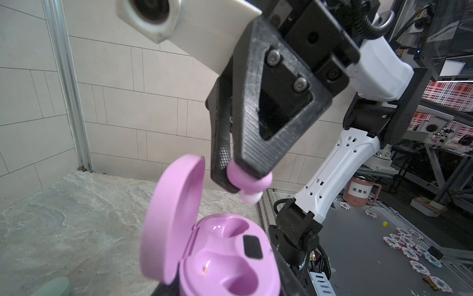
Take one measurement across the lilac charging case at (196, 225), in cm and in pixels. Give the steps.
Physical span ≈ 5.3 cm
Edge pixels: (143, 225), (257, 225)
Span in pixels = 257 − 143 = 114 px
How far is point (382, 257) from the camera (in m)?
0.47
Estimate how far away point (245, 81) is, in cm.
7.8
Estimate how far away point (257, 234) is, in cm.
7.9
